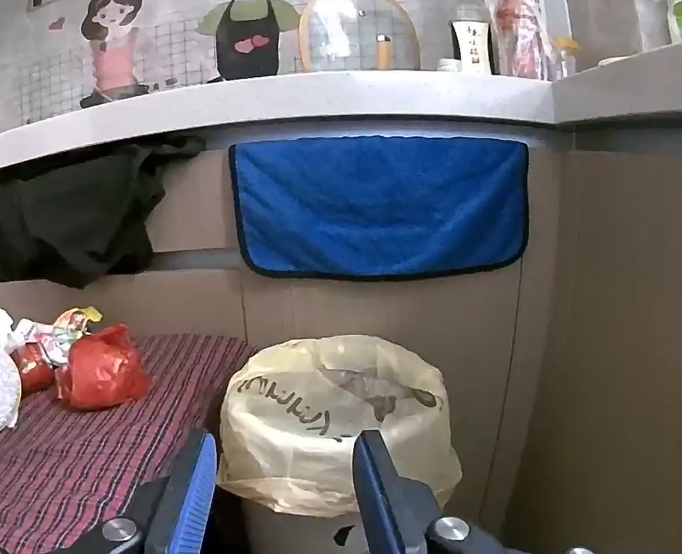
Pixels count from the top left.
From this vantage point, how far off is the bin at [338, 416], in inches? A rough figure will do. 15 in
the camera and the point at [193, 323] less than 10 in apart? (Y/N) N
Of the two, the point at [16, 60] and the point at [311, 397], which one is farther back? the point at [16, 60]
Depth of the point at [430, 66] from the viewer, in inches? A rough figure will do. 38 in
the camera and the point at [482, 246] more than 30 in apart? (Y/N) N
